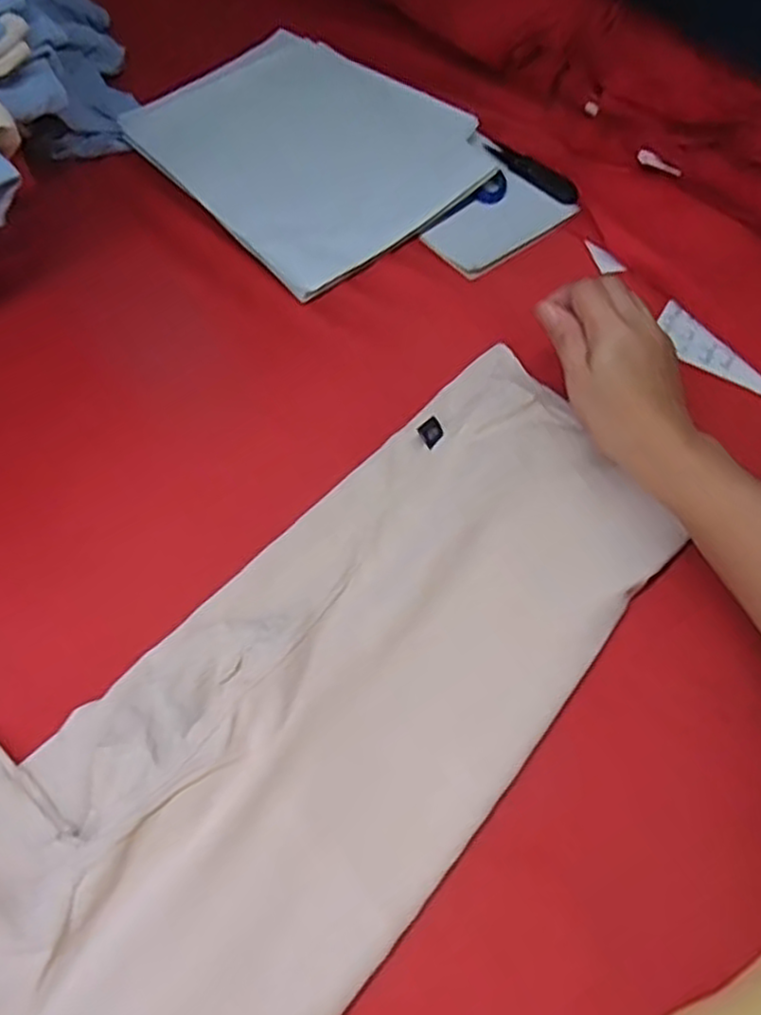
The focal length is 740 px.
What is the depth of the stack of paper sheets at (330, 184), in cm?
63.7
